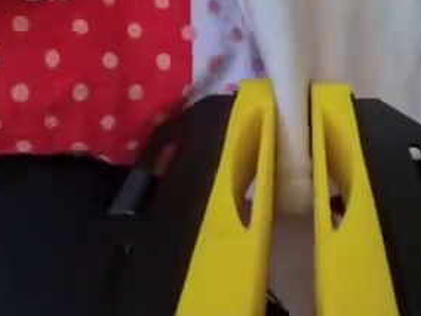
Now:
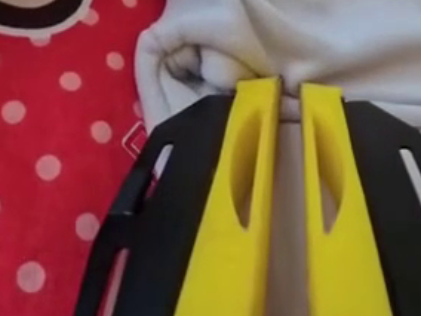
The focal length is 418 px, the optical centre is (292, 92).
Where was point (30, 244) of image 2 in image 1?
out of view
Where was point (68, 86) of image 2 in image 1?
out of view
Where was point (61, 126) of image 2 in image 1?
out of view
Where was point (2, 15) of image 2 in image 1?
out of view
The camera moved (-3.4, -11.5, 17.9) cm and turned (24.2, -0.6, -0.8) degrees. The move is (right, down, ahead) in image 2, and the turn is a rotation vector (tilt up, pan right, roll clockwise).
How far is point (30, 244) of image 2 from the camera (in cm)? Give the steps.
Match in image 1: out of view, so can't triangulate
Depth by eye ≈ 9.0 cm
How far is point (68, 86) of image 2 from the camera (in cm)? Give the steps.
Match in image 1: out of view, so can't triangulate
Depth by eye ≈ 12.3 cm
